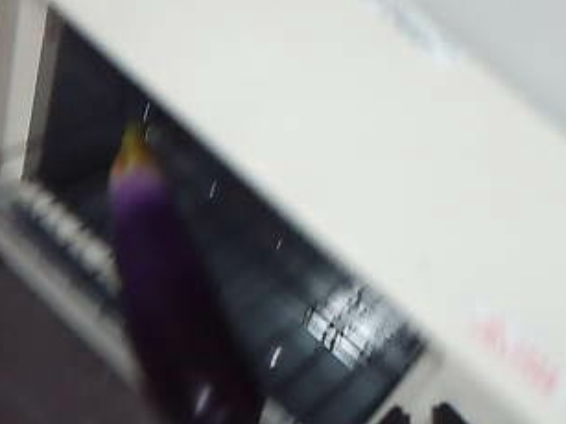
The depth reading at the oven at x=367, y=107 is 444 millimeters.
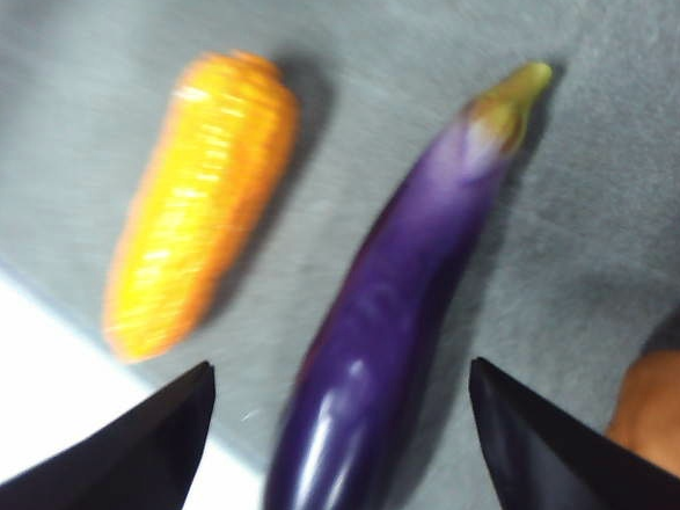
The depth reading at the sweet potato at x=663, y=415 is 131 millimeters.
